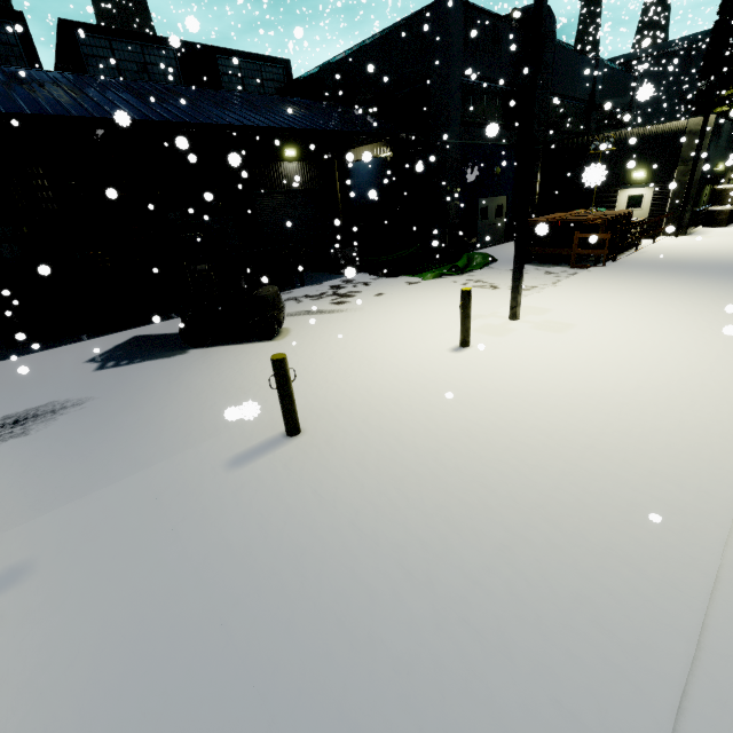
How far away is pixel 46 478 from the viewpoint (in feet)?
16.0

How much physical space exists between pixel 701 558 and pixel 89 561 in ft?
17.4

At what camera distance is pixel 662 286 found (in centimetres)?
1012

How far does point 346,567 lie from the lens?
3129mm

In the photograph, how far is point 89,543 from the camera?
3609 millimetres

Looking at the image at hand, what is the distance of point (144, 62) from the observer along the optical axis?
56.0 ft

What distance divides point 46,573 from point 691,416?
7290mm

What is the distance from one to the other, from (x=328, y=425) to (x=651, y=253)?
52.3 feet

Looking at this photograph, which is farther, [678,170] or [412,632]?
[678,170]

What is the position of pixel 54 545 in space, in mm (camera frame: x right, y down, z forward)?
(-3085, 1772, 3623)

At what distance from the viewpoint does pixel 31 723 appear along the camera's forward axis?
7.62ft

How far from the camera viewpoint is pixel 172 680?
247 cm

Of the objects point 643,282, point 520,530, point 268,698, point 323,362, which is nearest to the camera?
point 268,698

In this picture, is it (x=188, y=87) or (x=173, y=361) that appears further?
(x=188, y=87)

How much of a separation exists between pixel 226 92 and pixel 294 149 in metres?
4.10

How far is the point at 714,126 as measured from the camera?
15836 millimetres

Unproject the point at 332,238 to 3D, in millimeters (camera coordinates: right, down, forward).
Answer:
(-2115, -7992, 22938)

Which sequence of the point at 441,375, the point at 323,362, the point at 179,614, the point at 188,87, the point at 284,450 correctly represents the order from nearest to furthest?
the point at 179,614 → the point at 284,450 → the point at 441,375 → the point at 323,362 → the point at 188,87

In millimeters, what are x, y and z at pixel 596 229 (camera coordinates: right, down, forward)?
(9917, -5911, 15828)

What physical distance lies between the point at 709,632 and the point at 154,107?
1648cm

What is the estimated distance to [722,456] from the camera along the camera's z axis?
3.96 meters

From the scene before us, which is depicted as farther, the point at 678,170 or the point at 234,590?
the point at 678,170

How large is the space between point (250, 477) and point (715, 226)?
2617 centimetres
